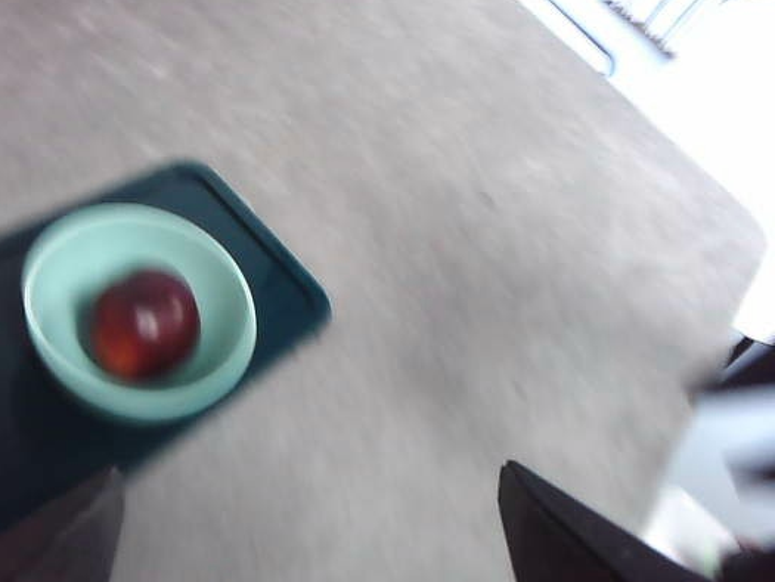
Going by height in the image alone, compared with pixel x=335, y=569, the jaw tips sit higher.
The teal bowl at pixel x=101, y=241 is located 12 in from the end effector's fingertips.
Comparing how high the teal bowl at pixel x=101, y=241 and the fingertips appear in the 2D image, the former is higher.
